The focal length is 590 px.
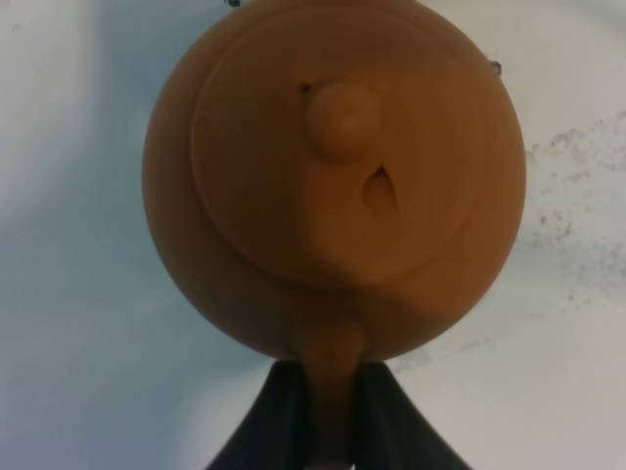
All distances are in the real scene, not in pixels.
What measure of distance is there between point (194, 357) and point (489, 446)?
0.346ft

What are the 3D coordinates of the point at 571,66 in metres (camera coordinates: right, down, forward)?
(0.091, -0.058, 0.210)

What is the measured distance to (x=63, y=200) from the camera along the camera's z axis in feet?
0.675

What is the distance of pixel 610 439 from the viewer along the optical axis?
0.674 feet

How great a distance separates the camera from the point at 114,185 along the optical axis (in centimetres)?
20.6

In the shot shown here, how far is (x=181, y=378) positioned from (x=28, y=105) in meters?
0.108

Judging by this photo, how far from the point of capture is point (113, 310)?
20.5 cm

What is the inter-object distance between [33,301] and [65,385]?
3.1 cm

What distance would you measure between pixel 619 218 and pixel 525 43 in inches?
2.72

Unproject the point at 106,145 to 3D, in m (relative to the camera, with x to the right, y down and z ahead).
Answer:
(-0.071, -0.030, 0.207)

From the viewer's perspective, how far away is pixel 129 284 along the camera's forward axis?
0.673 feet

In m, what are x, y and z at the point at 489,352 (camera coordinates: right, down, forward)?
(0.061, 0.041, 0.206)

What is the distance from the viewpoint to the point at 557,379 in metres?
0.206

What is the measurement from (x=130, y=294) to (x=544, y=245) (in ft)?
0.472

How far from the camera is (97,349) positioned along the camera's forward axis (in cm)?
20.4

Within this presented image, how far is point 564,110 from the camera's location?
0.687ft

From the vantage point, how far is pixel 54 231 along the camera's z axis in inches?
8.09

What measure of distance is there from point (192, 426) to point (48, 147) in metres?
0.108
